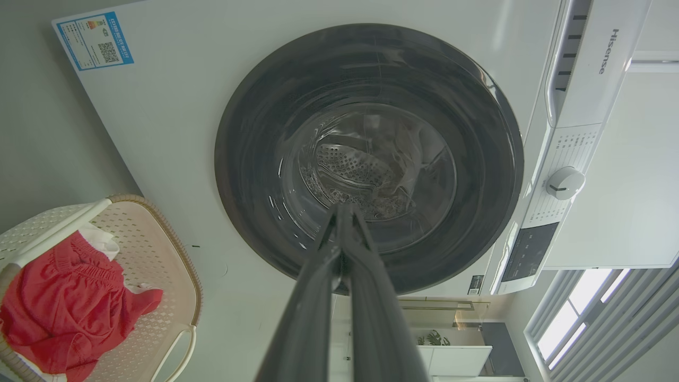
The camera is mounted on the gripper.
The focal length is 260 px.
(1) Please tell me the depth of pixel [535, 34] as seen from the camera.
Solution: Depth: 11.8 in.
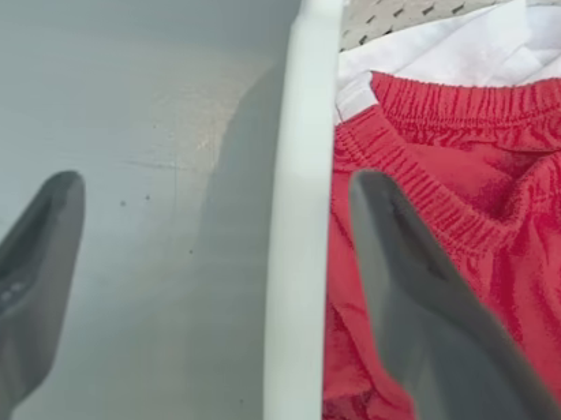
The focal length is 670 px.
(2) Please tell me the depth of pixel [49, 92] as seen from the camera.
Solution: Depth: 10.7 in.
